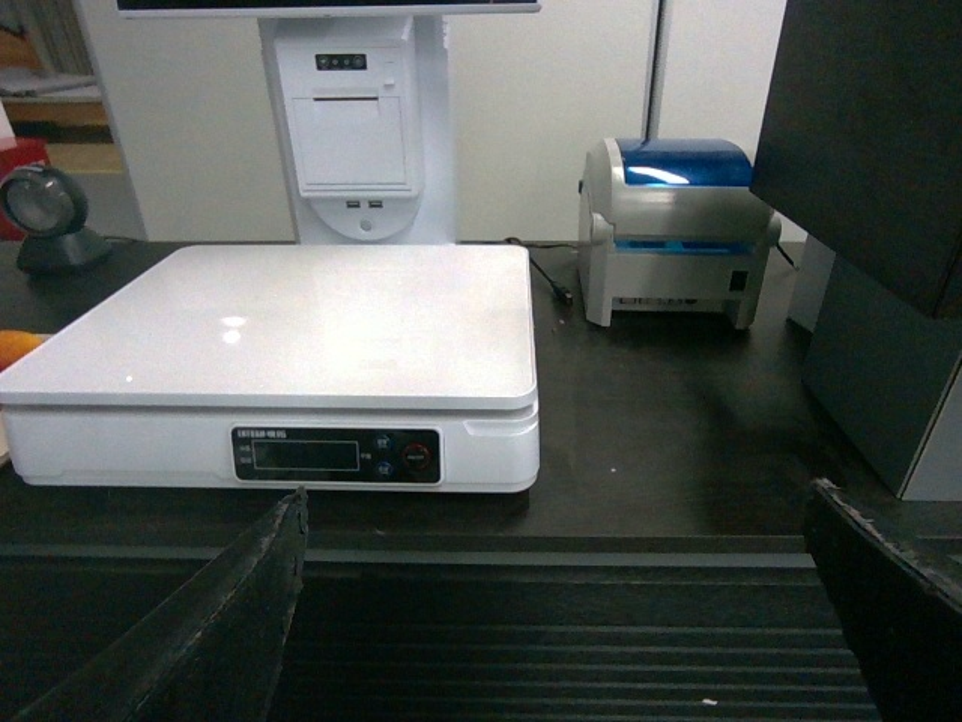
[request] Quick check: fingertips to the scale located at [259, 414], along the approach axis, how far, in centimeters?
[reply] 23.5 centimeters.
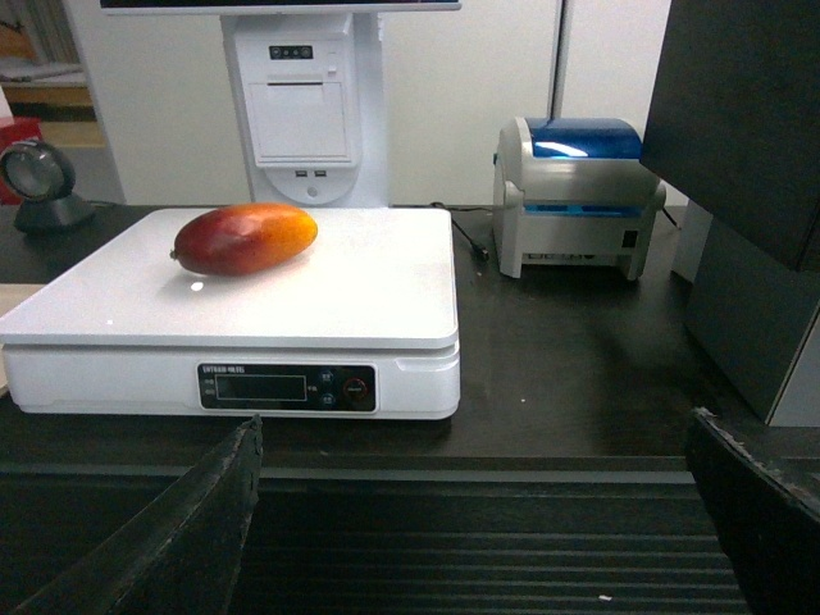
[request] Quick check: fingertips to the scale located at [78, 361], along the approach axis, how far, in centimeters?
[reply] 23.6 centimeters.
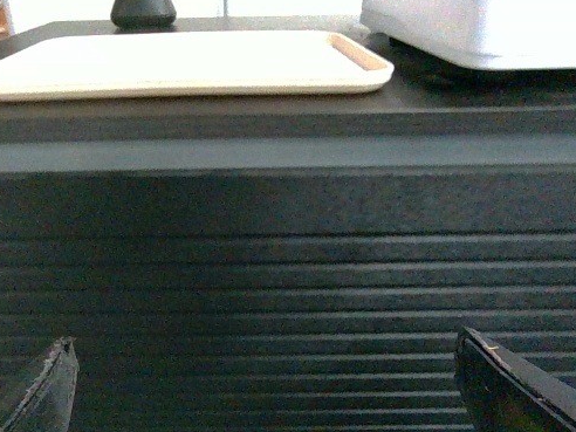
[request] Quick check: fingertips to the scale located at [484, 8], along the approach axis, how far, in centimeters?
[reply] 24.5 centimeters.
